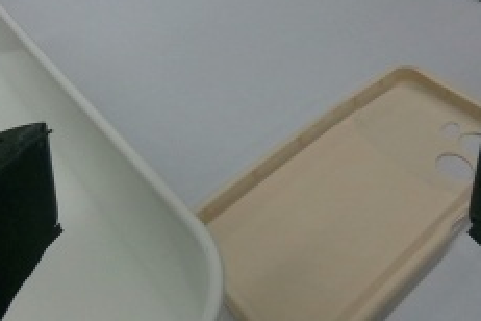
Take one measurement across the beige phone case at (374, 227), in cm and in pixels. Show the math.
Real span ≈ 8.8 cm
Endpoints: (303, 132), (415, 282)
Span in the image = √((415 - 303)² + (282 - 132)²) = 187 px
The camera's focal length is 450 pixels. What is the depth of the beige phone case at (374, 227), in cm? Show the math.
Distance = focal length · real span / span in the image = 450 · 8.8 / 187 = 21.2 cm
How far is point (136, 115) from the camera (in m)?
0.261
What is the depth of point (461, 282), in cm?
18.6
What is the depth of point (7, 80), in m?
0.283
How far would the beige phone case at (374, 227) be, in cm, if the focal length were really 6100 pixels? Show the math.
Distance = focal length · real span / span in the image = 6100 · 8.8 / 187 = 287.1 cm
